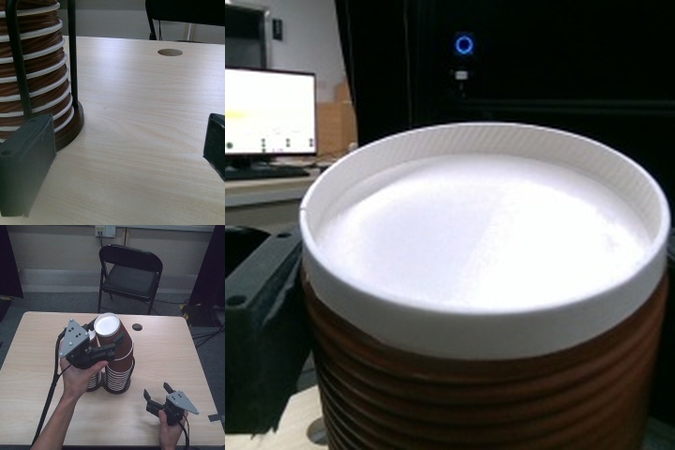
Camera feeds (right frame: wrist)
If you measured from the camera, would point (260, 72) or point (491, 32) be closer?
point (491, 32)
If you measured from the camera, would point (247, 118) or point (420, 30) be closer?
point (420, 30)
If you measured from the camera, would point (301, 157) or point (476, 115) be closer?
point (476, 115)
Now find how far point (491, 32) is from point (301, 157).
1.08 metres
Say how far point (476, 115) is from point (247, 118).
0.99 metres
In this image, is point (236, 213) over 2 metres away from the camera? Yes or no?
no
